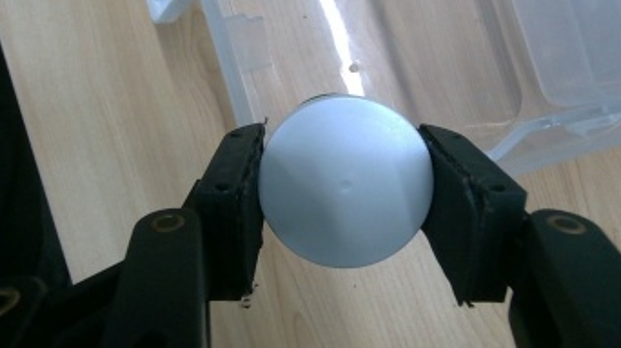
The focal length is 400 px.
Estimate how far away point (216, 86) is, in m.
0.266
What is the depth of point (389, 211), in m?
0.088
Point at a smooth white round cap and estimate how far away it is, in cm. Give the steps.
Location: (345, 171)
Edges: (346, 96), (346, 267)
Span in the image = 267 − 96 = 171 px
True span ≈ 3.9 cm
Depth = focal length × true span / span in the image = 400 × 3.9 / 171 = 9.1 cm
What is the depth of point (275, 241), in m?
0.262
